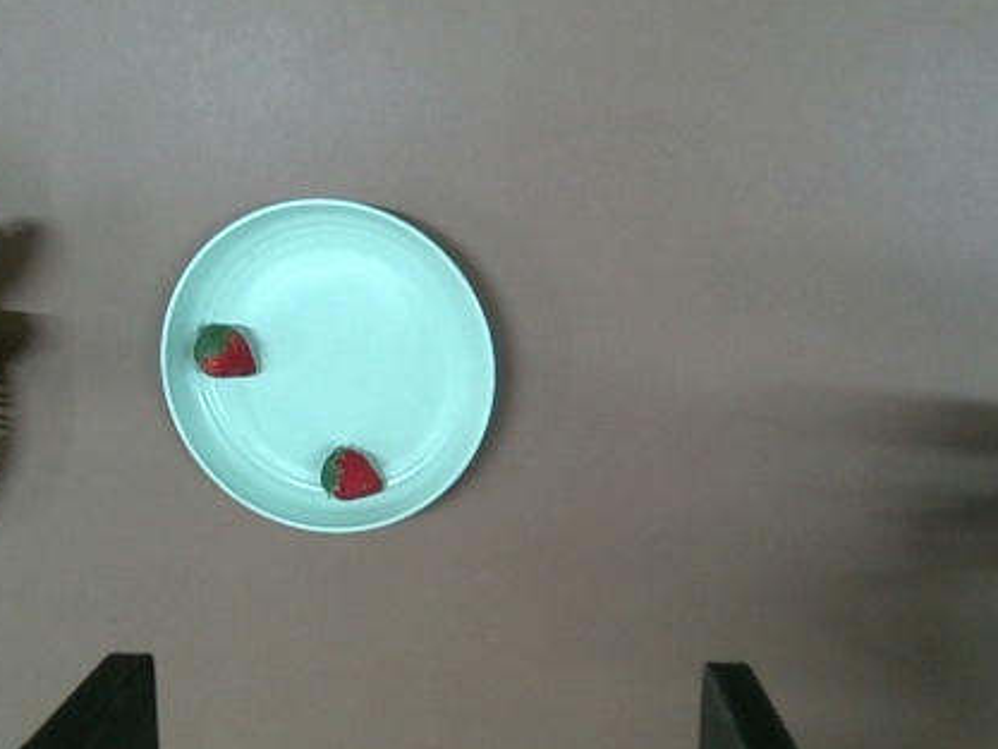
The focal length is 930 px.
**Check the distance from my fingertips to the red strawberry located at (223, 352).**
0.407 meters.

**How close are the fingertips to the plate located at (362, 319), distance-wise?**
0.403 meters.

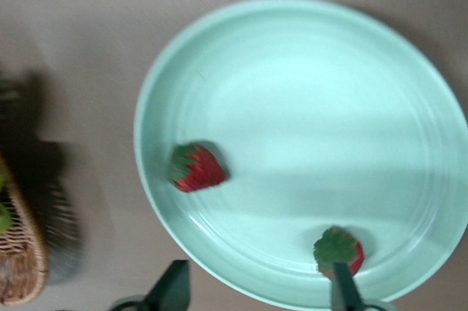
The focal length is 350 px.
**Check the distance from my fingertips to the plate located at (335, 127).**
0.097 meters.

**How close are the fingertips to the red strawberry located at (194, 169), distance-wise?**
0.088 meters.

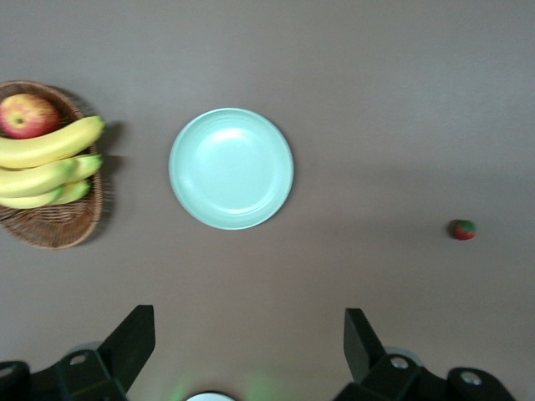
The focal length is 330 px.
**Check the distance from my fingertips to the plate located at (231, 162).**
0.405 meters.

